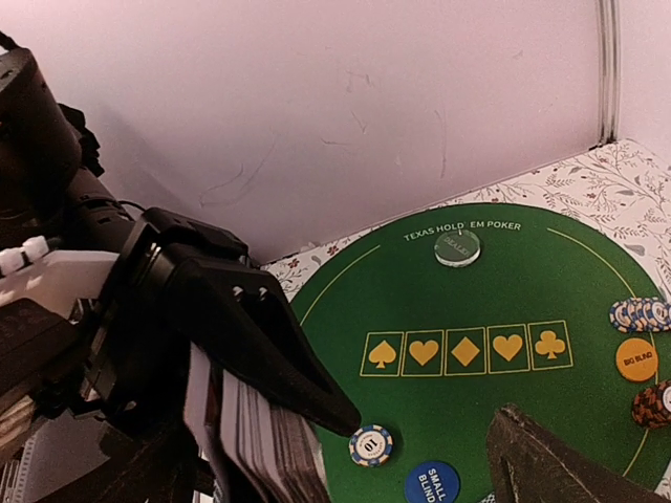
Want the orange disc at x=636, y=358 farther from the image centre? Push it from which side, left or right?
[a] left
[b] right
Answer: [a] left
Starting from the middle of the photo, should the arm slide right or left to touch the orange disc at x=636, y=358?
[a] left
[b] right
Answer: [b] right
